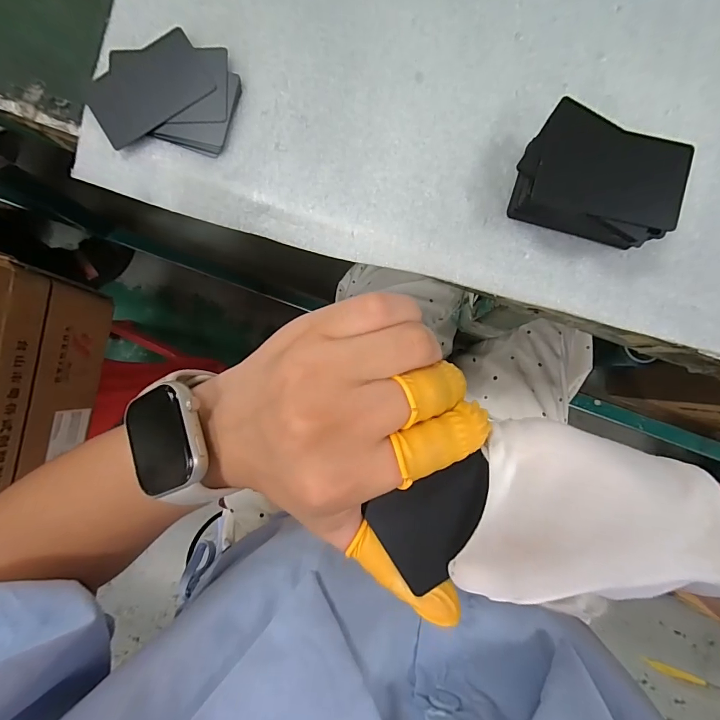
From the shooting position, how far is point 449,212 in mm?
271

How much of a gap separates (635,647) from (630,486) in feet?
4.05

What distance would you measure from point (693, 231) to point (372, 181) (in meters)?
0.22

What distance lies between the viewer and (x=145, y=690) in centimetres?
15.4

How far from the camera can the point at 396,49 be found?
27.9 cm

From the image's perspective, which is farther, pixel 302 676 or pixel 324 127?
pixel 324 127

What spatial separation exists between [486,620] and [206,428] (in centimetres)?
16.7

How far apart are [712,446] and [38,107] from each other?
1150mm

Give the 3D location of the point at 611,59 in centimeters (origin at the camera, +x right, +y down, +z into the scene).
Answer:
(17.4, -20.9, 27.4)

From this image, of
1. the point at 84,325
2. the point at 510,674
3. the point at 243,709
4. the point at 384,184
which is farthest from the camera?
the point at 84,325

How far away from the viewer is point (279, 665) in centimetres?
15.9

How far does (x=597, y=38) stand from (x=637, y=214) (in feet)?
0.47

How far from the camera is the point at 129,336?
1.05 m

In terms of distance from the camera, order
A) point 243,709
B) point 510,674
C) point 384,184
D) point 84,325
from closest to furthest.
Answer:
point 243,709, point 510,674, point 384,184, point 84,325

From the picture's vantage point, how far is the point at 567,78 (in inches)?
10.82

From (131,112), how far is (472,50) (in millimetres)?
244

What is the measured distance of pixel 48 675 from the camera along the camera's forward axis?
0.500ft

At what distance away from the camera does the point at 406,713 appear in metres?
0.17

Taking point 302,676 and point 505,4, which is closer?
point 302,676

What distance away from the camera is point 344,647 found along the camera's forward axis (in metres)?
0.17

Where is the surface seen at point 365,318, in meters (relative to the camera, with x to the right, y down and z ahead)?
(0.002, -0.014, 0.137)

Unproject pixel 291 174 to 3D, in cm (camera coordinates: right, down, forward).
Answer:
(-4.8, -13.2, 28.0)

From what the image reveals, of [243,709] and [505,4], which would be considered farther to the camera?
[505,4]
